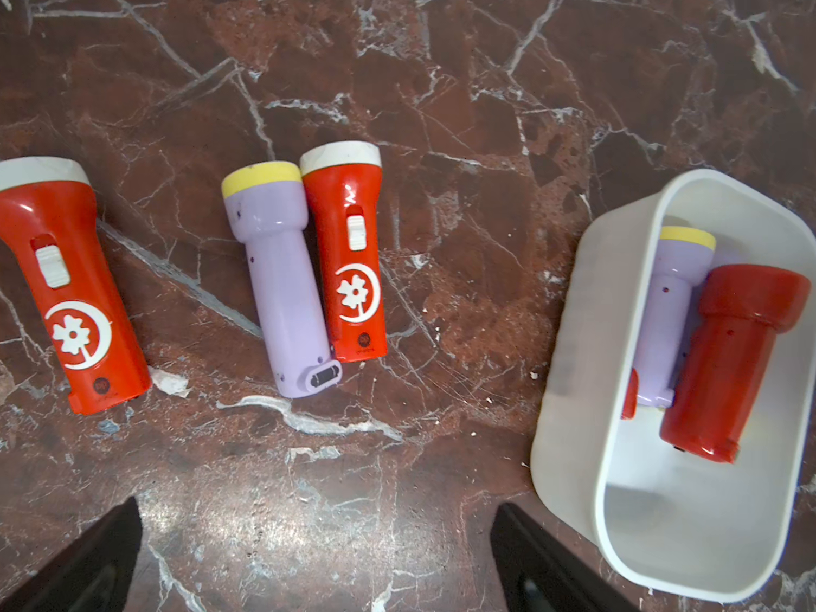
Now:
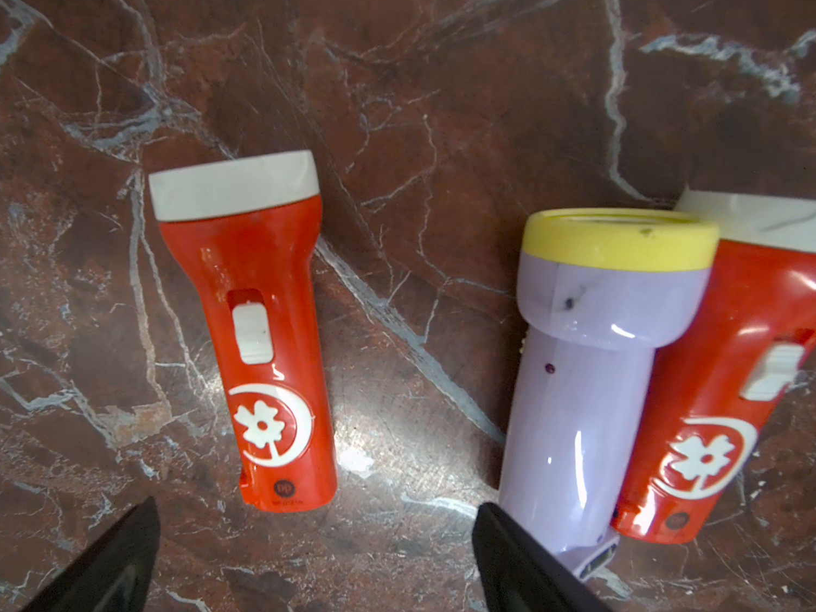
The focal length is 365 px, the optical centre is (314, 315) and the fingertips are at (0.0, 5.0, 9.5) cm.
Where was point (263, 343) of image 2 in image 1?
[61, 270]
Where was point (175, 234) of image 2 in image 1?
out of view
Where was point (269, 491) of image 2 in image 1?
[89, 392]
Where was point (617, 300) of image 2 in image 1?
[255, 204]
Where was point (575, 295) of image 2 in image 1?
[238, 208]
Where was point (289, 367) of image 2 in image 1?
[84, 286]
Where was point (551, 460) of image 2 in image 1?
[271, 315]
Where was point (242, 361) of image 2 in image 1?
[49, 287]
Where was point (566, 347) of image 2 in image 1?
[253, 243]
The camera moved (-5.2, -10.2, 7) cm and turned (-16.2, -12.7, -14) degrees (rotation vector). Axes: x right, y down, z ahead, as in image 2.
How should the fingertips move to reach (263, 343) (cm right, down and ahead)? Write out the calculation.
Same point in image 1: (61, 270)
Lens distortion: small
Without the rotation = (61, 270) rotated by (16.2, 12.7, 14) degrees = (178, 120)
Disparity in y = 120 - 343 = -223 px
Pixels from centre = 120 - 315 = -195 px
Depth = (focal length * move down - pixels from centre * move ahead) / disparity = (365 * (-10.2) - (-195) * 7) / (-223) = (-3723 - (-1365)) / (-223) = -2358 / (-223) = 10.6 cm
Right of the camera = (x - centre x) * depth / focal length = (263 - 314) * 10.6 / 365 = -1.5 cm
Down from the camera = (y - centre y) * depth / focal length = (343 - 315) * 10.6 / 365 = 0.8 cm
Offset = (right, down, depth) - fingertips = (-1.5, 0.8, 10.6) - (0.0, 5.0, 9.5) = (-1.5, -4.2, 1.1) cm
Between the fingers? no
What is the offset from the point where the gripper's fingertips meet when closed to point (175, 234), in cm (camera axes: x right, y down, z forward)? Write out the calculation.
Same point in image 1: out of view, so can't triangulate
Estimated depth: about 9.6 cm
Right of the camera = (x - centre x) * depth / focal length = (175 - 314) * 9.6 / 365 = -3.7 cm
Down from the camera = (y - centre y) * depth / focal length = (234 - 315) * 9.6 / 365 = -2.1 cm
Offset = (right, down, depth) - fingertips = (-3.7, -2.1, 9.6) - (0.0, 5.0, 9.5) = (-3.7, -7.1, 0.1) cm
Between the fingers? no
